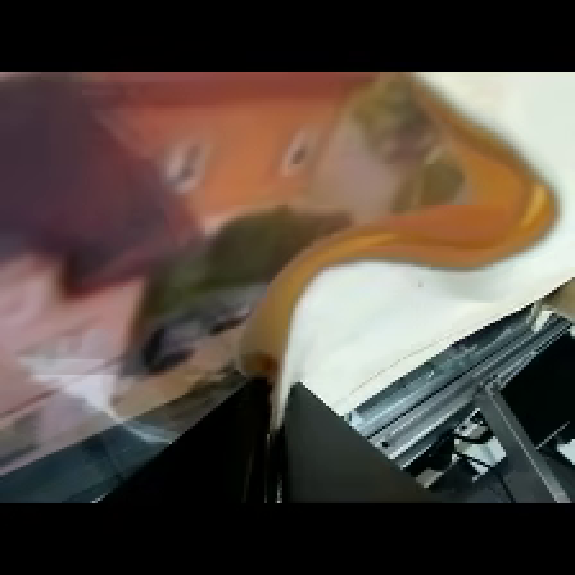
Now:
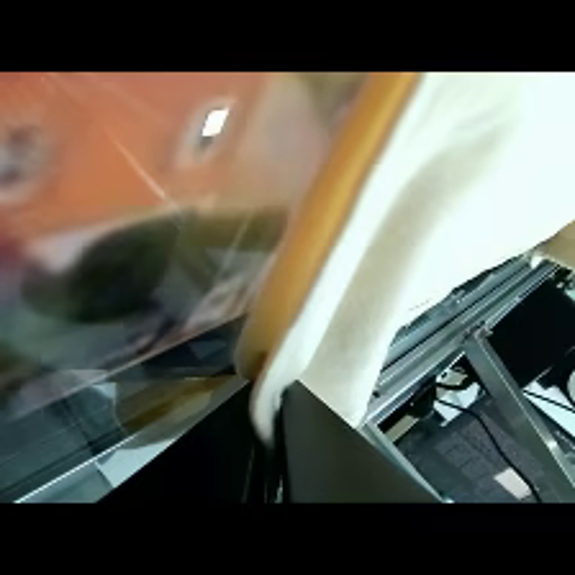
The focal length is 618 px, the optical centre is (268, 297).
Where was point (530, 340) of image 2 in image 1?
[544, 399]
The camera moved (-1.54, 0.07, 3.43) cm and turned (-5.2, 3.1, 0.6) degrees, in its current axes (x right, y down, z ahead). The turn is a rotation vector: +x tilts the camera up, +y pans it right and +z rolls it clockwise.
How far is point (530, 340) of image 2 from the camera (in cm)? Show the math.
Match in image 1: (544, 399)
Lens distortion: small
Corrected for the turn = (544, 399) rotated by (5.2, -3.1, -0.6) degrees = (503, 338)
Parallax in x = 503 - 530 = -27 px
Pixels from centre = 503 - 268 = 235 px
Depth = (focal length * move right - pixels from centre * move ahead) / parallax = (618 * (-1.54) - 235 * 3.43) / (-27) = (-951.72 - 806.05) / (-27) = -1757.77 / (-27) = 65.1 cm
